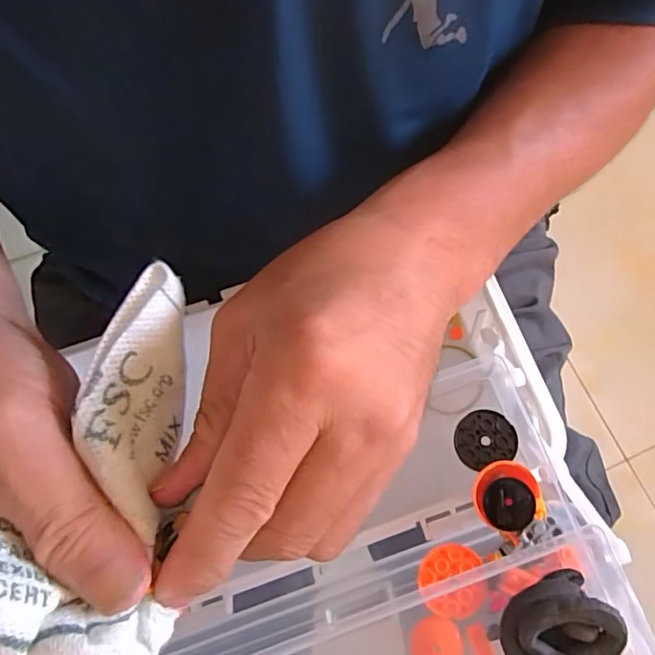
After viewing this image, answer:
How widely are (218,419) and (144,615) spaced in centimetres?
6.7

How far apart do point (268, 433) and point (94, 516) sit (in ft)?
0.22

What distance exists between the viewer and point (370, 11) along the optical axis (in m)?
0.20

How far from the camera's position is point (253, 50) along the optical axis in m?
0.20

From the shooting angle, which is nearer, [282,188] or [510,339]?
[282,188]

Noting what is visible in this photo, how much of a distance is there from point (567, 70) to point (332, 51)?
0.12m

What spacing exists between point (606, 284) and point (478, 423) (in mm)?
697

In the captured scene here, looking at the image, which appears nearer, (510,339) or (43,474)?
(43,474)

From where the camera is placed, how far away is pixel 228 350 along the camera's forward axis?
20.1 centimetres

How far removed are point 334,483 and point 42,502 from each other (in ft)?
0.29

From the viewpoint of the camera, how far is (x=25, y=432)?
0.593 feet

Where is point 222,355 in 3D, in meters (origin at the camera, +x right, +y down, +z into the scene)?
(-0.037, 0.011, 0.203)

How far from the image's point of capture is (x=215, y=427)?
7.62 inches

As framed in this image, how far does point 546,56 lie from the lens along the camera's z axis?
0.25m

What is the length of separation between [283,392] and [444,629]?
0.15m

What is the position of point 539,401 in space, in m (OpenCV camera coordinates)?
(0.111, 0.039, 0.268)

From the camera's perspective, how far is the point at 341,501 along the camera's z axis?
178 millimetres

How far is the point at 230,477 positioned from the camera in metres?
0.17

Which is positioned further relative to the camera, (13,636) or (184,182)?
(184,182)

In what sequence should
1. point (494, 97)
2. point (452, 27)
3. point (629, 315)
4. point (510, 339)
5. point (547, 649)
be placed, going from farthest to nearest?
point (629, 315) > point (510, 339) > point (494, 97) > point (452, 27) > point (547, 649)

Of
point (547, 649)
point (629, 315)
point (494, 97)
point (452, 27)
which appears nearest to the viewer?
point (547, 649)

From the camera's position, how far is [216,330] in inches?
8.22

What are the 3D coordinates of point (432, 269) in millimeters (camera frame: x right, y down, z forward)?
(43, -23, 213)
